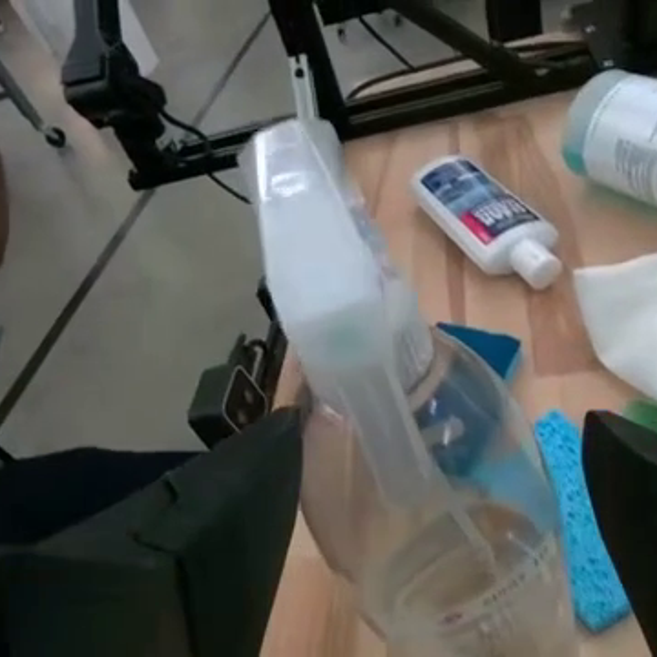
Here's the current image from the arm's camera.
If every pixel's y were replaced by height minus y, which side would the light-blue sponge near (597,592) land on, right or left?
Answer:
Right.
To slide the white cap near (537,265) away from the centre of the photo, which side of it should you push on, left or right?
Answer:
Left.
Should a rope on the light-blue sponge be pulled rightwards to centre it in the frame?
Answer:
No.
